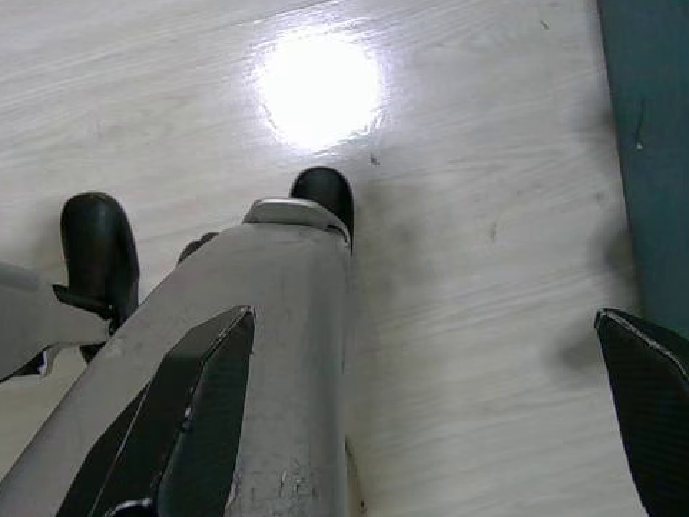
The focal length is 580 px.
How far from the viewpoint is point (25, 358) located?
1.412 ft

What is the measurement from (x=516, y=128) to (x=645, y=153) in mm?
133

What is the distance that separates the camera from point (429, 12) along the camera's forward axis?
0.595 meters

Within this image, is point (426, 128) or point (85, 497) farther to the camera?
point (426, 128)

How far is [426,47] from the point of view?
0.601m

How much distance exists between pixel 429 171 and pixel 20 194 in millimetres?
428

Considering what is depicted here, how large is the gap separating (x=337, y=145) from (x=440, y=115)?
0.376 ft

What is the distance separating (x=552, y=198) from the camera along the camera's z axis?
625 mm

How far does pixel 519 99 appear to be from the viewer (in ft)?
1.996

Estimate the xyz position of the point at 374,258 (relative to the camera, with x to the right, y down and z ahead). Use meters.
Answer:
(0.034, 0.000, 0.634)

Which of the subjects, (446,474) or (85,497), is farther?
(446,474)

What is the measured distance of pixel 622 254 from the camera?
634 mm

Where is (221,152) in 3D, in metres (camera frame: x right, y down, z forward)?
(-0.129, -0.112, 0.619)

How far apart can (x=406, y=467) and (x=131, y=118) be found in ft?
1.608

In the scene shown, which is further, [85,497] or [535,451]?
[535,451]

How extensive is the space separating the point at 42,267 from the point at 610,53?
63.2cm

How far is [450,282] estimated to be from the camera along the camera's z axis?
0.640 m

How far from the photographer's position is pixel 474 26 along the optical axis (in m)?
0.597

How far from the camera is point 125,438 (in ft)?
0.255

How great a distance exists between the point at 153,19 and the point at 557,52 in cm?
42.0

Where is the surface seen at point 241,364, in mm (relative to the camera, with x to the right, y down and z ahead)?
(-18, 19, 106)
